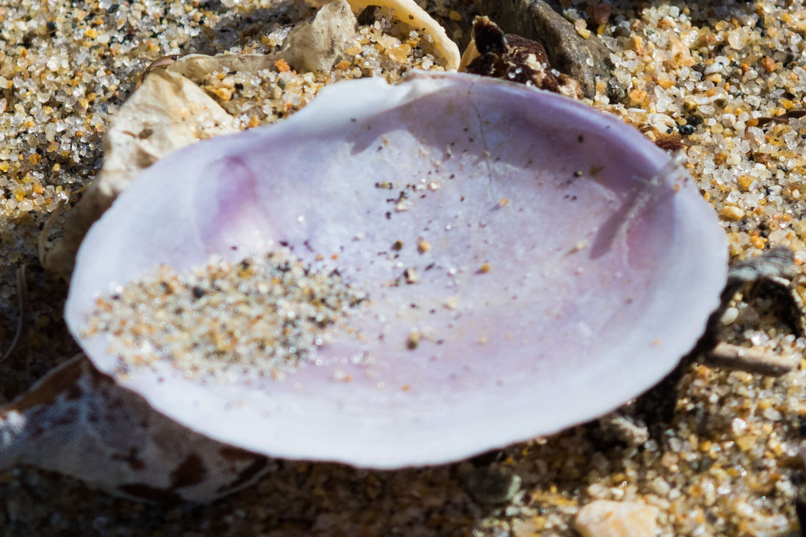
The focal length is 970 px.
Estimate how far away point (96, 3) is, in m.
0.092
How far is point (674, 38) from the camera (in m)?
0.089
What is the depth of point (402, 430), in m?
0.060
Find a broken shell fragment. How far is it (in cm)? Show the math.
Pixel: (351, 228)
Opposite edges: (70, 291), (723, 252)
Apparent size = √((723 − 70)² + (291 − 252)²) = 654 px
Actual size ≈ 4.5 cm
Depth = focal length × actual size ÷ apparent size = 970 × 4.5 ÷ 654 = 6.7 cm
